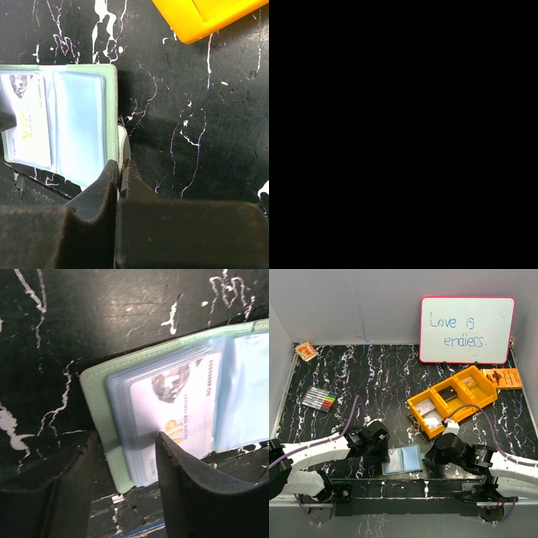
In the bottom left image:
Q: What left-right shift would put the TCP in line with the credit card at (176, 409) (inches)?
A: 1.2 inches right
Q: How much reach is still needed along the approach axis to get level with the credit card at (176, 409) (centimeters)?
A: 0.9 centimeters
